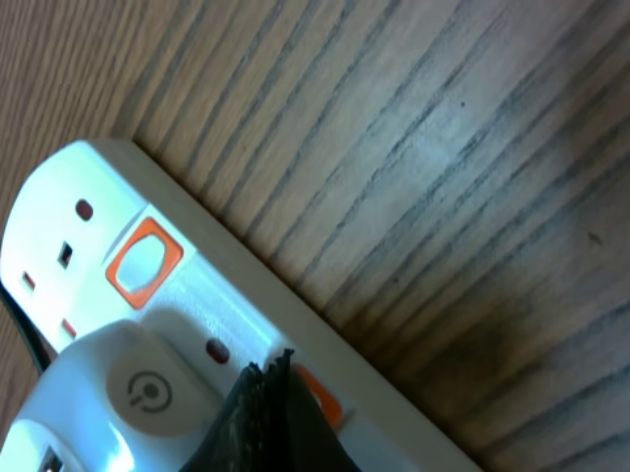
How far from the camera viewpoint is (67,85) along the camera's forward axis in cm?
14.1

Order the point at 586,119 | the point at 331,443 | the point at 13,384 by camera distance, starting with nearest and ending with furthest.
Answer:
the point at 331,443, the point at 586,119, the point at 13,384

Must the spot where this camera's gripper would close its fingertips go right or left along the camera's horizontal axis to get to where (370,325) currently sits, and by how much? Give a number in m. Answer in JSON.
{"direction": "right", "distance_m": 0.023}

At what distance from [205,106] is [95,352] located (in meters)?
0.072

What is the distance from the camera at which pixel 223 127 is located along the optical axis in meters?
0.118

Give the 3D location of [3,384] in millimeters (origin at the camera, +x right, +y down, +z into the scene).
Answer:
(-158, 76, 202)

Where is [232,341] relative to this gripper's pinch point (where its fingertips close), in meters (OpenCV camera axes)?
(-0.011, -0.009, 0.007)

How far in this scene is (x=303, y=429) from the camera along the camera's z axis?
0.065 metres

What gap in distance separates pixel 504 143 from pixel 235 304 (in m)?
0.069

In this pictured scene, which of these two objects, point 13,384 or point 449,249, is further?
point 13,384

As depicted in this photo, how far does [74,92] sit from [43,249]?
2.24 inches

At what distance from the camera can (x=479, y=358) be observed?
0.101 metres

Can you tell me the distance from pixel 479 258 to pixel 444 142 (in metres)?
0.027

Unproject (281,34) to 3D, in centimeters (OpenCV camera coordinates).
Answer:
(-0.9, -5.1, 10.6)

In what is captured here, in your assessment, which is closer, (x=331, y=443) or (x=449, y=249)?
(x=331, y=443)

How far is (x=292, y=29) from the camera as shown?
0.344 feet

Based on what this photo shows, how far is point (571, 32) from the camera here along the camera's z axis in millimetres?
83

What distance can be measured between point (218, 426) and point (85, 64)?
0.128 meters

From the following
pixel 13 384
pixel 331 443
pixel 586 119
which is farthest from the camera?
pixel 13 384

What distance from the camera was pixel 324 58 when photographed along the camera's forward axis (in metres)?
0.103

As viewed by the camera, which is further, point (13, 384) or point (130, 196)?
point (13, 384)

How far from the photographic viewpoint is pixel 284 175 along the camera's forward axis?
113 mm

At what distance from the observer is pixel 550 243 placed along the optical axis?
0.091 m

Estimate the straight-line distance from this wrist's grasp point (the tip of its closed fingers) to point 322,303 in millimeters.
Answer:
28

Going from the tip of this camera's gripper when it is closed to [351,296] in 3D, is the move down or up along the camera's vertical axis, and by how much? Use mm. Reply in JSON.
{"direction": "up", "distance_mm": 19}

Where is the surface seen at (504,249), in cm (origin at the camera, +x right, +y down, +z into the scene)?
(4.0, 0.3, 9.5)

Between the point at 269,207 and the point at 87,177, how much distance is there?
51 mm
